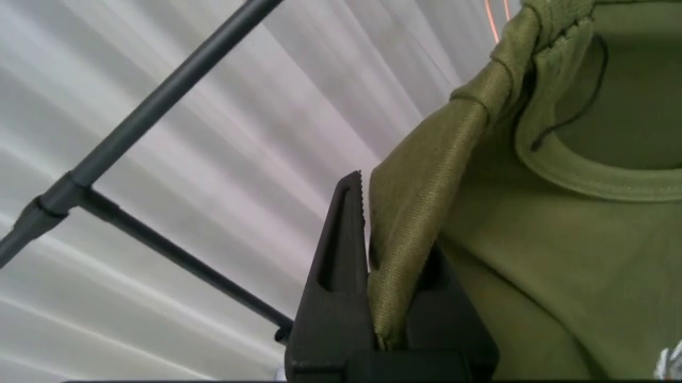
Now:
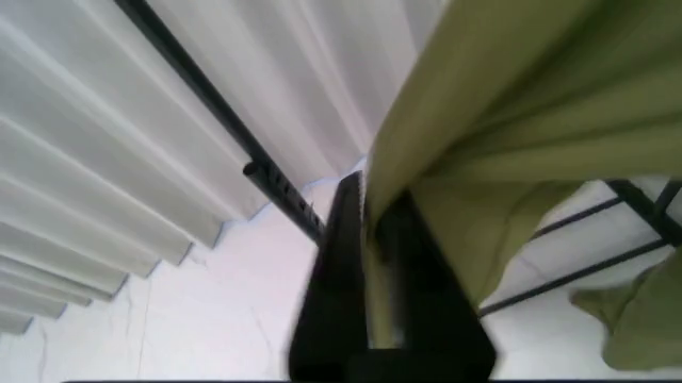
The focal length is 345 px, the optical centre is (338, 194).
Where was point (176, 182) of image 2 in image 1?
[226, 345]
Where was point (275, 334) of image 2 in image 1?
out of view
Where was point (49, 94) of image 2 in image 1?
[118, 301]
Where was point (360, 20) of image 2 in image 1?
[344, 171]
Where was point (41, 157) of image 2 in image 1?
[114, 356]
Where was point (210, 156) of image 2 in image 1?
[251, 314]
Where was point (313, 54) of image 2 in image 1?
[315, 207]
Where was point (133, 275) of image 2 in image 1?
out of view
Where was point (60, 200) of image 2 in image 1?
out of view
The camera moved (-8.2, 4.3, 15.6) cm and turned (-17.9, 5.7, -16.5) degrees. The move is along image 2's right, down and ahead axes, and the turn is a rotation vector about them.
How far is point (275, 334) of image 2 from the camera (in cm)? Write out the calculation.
Same point in image 1: out of view, so can't triangulate
Depth by eye ≈ 109.3 cm
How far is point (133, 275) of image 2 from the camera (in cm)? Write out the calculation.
Same point in image 1: out of view, so can't triangulate
Depth by eye ≈ 141.8 cm
